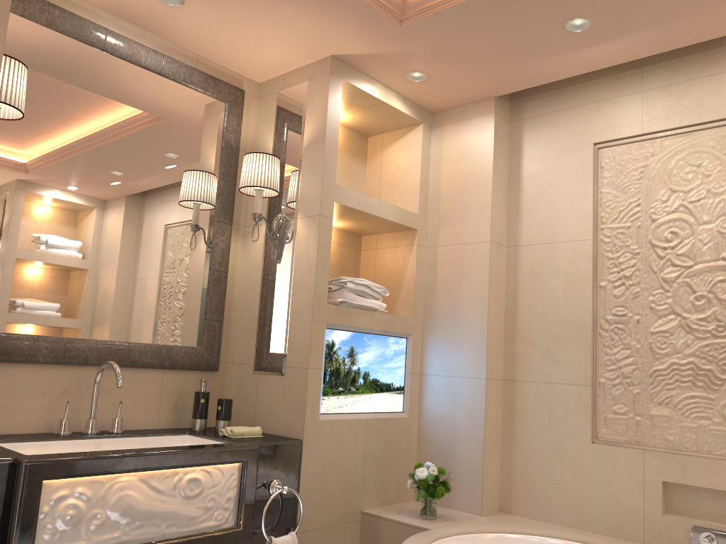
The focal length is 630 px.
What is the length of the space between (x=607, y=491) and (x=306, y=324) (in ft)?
4.64

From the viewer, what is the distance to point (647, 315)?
2.61m

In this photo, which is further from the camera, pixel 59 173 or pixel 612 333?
pixel 612 333

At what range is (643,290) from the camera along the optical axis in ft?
8.64

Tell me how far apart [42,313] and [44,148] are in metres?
0.60

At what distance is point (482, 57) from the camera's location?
8.84ft

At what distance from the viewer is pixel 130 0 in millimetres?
2421

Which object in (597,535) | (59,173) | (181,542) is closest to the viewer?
(181,542)

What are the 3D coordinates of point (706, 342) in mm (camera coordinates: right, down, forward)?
(1337, 275, 2448)

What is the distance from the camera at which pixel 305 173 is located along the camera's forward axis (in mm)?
2745

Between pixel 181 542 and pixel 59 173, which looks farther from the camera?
pixel 59 173

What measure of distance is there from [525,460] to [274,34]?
84.8 inches

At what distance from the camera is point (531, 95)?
3102 mm

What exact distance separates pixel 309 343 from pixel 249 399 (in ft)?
1.43

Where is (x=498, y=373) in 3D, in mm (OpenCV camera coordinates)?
(636, 477, 2946)

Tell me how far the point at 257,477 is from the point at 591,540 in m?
1.34

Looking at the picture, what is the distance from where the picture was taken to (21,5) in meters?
2.23

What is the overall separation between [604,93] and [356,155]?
4.18 feet

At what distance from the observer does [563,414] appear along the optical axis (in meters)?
2.75

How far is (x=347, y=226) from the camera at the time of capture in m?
3.18

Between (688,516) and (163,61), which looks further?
(163,61)

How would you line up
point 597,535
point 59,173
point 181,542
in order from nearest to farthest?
point 181,542, point 59,173, point 597,535

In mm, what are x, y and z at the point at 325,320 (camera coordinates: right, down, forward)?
(-156, 204, 2638)
